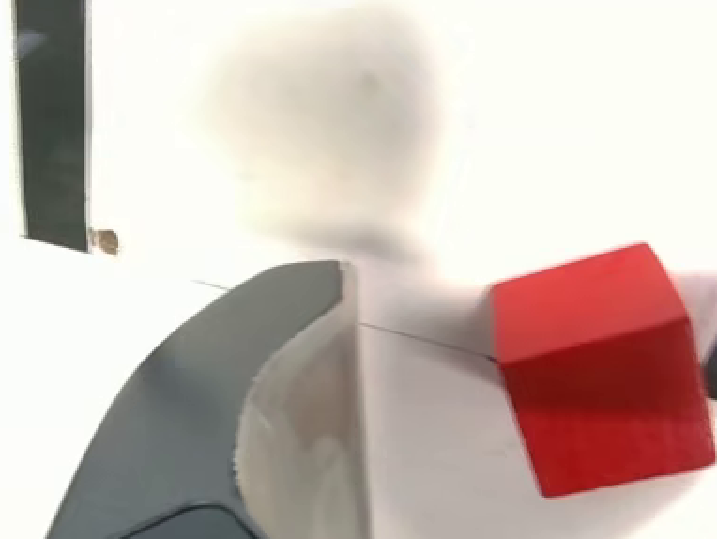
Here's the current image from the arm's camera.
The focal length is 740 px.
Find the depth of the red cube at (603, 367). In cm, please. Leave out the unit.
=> 15.3
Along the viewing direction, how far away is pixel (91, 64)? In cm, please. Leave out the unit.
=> 18.2
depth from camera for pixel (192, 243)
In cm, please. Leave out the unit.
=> 19.9
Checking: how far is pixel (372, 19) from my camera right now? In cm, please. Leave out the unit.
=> 16.9
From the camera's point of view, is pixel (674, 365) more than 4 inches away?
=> Yep
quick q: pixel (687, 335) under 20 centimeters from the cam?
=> Yep
